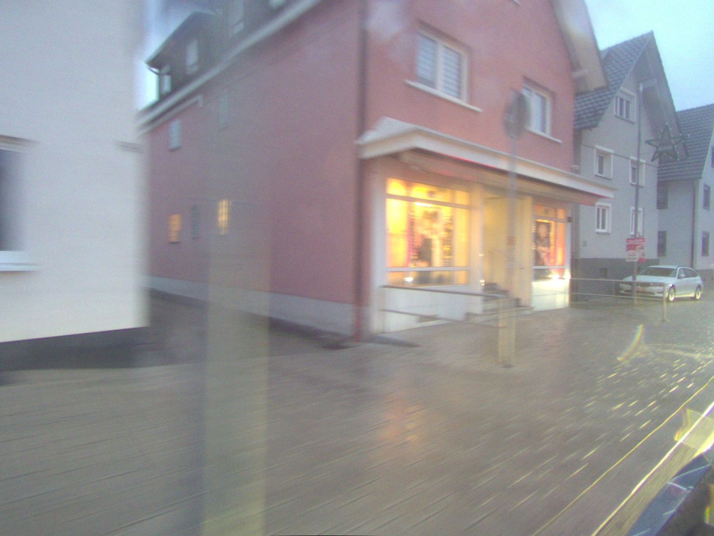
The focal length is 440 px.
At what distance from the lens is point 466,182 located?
10078mm

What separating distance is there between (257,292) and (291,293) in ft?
5.08

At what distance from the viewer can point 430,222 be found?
9.42 m

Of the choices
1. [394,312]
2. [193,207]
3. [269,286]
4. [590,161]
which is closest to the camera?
[394,312]

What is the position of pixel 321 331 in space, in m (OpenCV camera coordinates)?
(-0.73, 1.26, 9.09)

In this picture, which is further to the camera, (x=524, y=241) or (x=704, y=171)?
(x=704, y=171)

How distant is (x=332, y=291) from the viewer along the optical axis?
357 inches

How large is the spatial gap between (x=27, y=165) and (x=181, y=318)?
6.16 m

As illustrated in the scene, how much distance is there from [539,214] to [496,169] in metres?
3.70

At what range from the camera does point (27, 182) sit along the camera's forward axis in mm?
4276

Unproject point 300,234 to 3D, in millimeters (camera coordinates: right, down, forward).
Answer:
(-1265, -715, 9893)

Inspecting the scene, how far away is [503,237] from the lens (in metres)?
12.3

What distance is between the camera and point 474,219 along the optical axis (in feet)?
33.6

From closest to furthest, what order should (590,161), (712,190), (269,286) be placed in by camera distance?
1. (269,286)
2. (590,161)
3. (712,190)

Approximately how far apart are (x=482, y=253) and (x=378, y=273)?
3.06 meters

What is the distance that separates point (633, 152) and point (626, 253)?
14.9 ft

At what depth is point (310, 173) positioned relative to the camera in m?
9.56

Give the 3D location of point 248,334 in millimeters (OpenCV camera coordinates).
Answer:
(-2071, 1226, 8321)

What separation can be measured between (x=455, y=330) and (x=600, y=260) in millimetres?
13748

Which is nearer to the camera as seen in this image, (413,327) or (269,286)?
(413,327)

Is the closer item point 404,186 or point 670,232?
point 404,186

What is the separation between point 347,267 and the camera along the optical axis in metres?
8.75

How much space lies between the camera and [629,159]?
2115 centimetres
